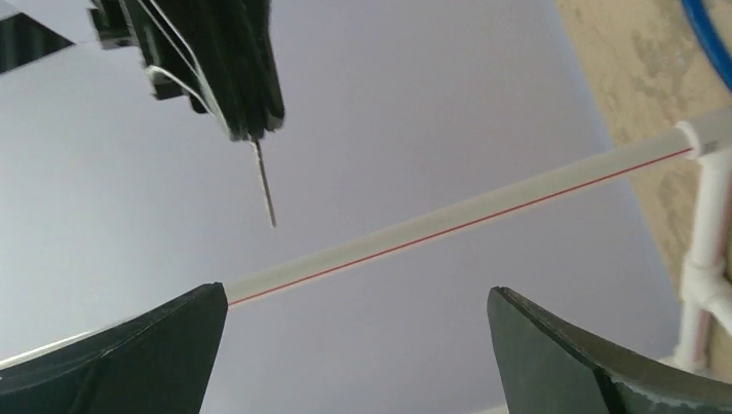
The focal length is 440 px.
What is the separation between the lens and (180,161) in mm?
836

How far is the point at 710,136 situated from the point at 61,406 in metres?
0.42

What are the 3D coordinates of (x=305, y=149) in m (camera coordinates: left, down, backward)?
(0.106, -0.101, -0.788)

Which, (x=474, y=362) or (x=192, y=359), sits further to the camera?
(x=474, y=362)

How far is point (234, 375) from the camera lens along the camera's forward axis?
74.6 cm

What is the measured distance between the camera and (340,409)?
0.70 meters

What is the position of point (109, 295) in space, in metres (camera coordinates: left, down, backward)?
(0.473, 0.163, -0.817)

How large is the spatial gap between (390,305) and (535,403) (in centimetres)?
61.4

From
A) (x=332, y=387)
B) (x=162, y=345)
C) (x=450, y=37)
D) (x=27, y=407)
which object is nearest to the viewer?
(x=27, y=407)

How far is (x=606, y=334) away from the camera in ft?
2.03

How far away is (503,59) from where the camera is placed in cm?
73.2

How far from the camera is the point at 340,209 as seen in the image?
2.473 ft

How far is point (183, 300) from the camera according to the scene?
0.12m

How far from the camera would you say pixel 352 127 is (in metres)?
0.78

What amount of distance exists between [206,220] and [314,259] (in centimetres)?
46.2

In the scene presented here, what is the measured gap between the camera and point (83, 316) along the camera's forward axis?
82.3 cm

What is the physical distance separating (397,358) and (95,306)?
569 mm

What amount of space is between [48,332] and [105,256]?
0.598ft

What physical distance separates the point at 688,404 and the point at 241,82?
137 mm

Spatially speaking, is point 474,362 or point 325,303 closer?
point 474,362

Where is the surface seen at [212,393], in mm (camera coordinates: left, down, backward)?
(264, 320, -749)

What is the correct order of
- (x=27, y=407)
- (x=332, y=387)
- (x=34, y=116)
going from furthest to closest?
(x=34, y=116) > (x=332, y=387) > (x=27, y=407)

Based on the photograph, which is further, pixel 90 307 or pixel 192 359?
pixel 90 307
